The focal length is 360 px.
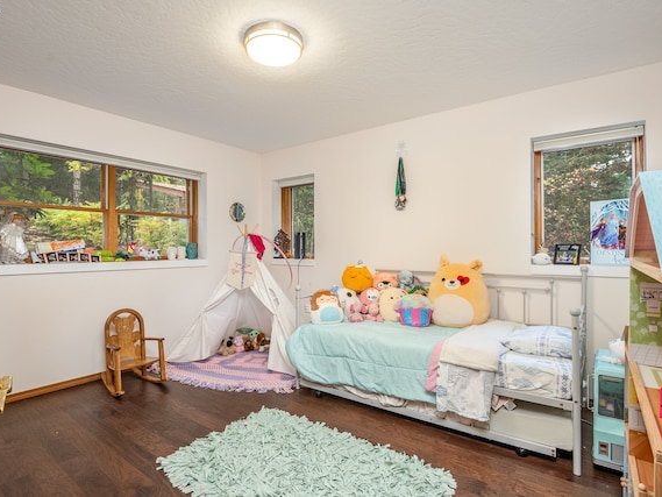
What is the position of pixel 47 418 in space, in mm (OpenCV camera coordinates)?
(-2021, 1208, 2522)

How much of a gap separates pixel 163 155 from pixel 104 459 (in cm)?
282

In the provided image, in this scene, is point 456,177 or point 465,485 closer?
point 465,485

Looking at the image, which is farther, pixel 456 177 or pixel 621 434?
pixel 456 177

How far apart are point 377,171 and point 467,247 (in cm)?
120

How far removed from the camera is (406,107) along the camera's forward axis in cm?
328

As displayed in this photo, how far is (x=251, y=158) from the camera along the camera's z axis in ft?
15.5

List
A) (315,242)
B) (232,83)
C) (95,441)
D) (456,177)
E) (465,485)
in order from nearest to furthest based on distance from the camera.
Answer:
(465,485), (95,441), (232,83), (456,177), (315,242)

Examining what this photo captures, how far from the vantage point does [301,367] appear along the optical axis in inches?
117

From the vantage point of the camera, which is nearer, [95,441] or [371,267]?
[95,441]

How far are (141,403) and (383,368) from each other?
1.89m

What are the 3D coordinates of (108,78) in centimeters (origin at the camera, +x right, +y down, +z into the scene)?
(-164, -125, 263)

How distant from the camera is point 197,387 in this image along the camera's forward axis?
313cm

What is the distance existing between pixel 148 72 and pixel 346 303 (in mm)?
2430

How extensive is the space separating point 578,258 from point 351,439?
2.17m

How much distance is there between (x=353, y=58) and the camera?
2.41 meters

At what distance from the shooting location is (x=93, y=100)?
3.02 m

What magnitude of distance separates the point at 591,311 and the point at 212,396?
2.99m

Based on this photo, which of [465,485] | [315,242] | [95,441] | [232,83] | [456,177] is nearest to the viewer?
[465,485]

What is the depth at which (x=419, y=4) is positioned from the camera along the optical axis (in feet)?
6.18

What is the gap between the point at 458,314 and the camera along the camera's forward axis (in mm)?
2886

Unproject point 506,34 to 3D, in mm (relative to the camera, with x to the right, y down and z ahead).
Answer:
(1028, -1256, 2162)

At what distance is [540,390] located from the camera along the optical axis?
2.09 meters
